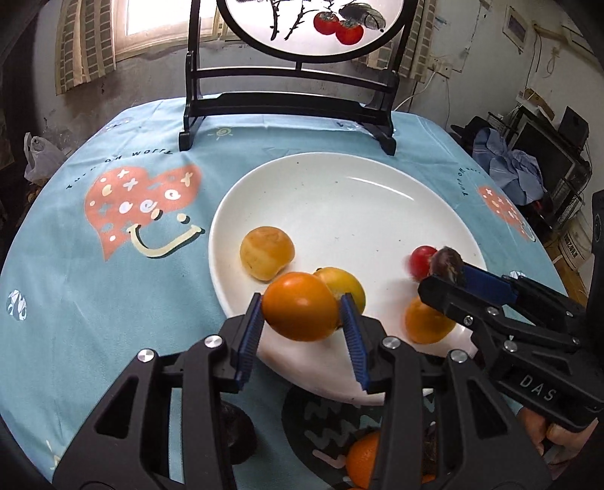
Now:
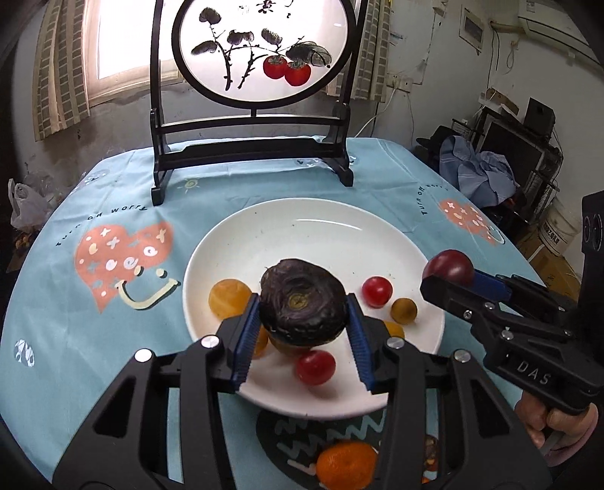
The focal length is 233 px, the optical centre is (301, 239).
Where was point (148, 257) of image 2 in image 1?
[170, 201]
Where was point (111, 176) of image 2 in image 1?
[135, 123]
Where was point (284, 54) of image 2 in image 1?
[336, 11]
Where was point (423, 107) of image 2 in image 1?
[460, 95]
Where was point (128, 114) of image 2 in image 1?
[156, 69]
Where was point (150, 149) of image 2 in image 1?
[180, 98]
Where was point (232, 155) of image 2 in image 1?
[271, 107]
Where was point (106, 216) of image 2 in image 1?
[125, 159]
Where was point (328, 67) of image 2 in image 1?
[382, 31]
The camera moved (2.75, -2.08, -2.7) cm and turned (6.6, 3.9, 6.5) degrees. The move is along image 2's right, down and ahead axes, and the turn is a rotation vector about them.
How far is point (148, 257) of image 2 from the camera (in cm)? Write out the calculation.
In image 1: (170, 201)
Lens distortion: too large to triangulate
Depth ~ 23.3 cm
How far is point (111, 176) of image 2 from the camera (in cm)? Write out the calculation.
In image 1: (135, 123)
Lens distortion: too large to triangulate
Depth ~ 36.2 cm
